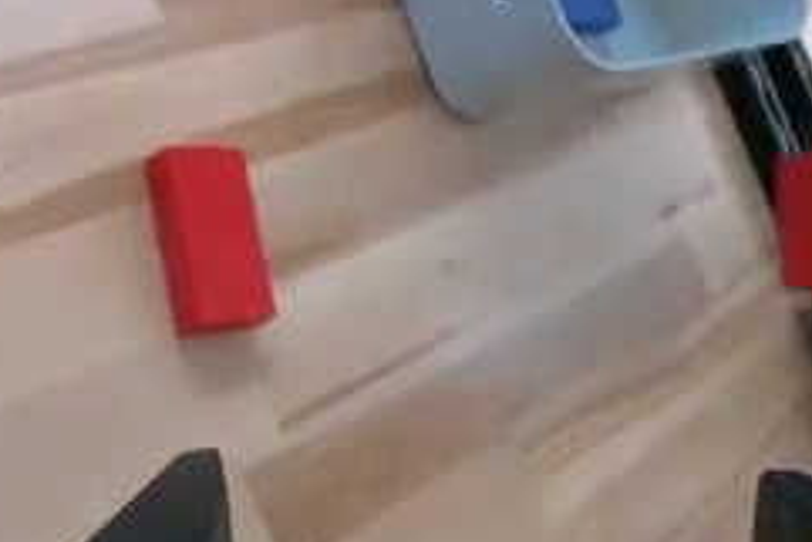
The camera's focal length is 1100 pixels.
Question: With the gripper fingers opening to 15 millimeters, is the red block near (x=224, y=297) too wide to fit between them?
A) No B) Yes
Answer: B

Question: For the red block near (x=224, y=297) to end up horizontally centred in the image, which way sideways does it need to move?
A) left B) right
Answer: B

